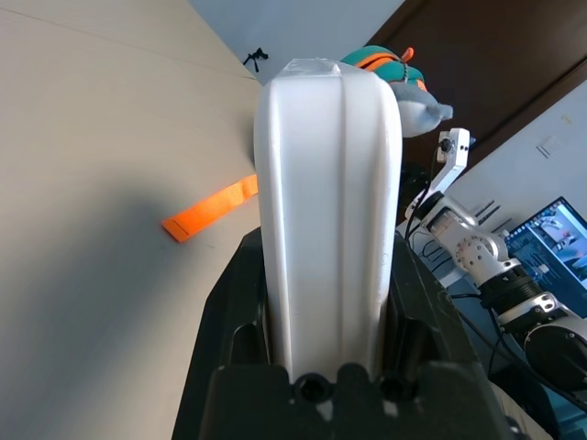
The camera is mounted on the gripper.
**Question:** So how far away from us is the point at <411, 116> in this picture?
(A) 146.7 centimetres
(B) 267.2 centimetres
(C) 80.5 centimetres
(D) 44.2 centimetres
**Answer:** (D)

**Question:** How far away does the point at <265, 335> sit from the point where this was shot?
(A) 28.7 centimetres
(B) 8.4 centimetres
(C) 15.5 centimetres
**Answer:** (B)

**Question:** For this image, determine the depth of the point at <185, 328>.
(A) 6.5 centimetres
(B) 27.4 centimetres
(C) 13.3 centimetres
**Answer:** (B)

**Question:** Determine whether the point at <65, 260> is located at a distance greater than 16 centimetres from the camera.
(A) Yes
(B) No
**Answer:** (A)

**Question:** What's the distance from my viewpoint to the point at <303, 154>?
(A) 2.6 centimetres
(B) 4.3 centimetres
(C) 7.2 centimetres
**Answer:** (C)

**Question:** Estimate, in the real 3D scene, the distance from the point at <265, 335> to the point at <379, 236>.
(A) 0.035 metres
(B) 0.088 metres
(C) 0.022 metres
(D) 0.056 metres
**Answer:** (A)

